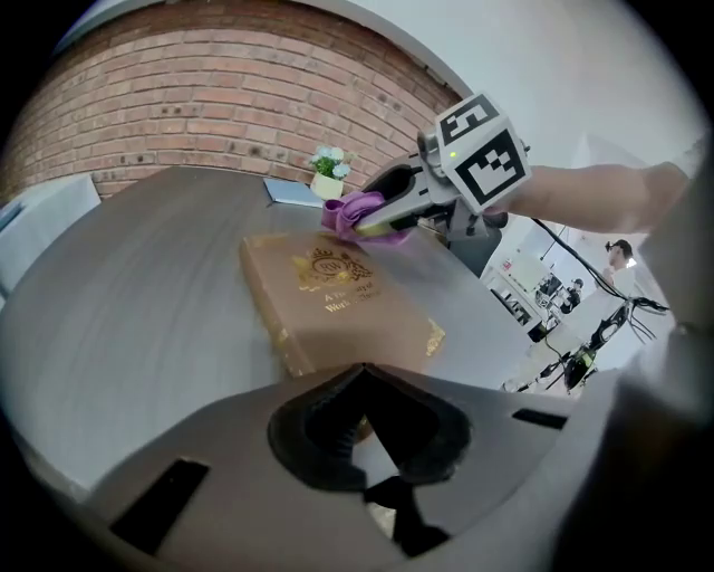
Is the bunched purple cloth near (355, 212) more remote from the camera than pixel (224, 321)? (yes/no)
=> Yes
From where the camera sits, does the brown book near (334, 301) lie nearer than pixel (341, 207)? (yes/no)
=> Yes
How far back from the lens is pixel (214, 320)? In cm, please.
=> 12.7 centimetres
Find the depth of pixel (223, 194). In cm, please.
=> 31.1 centimetres
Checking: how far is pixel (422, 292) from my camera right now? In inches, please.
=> 12.9 inches
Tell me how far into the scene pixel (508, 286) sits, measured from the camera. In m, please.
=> 1.181 metres
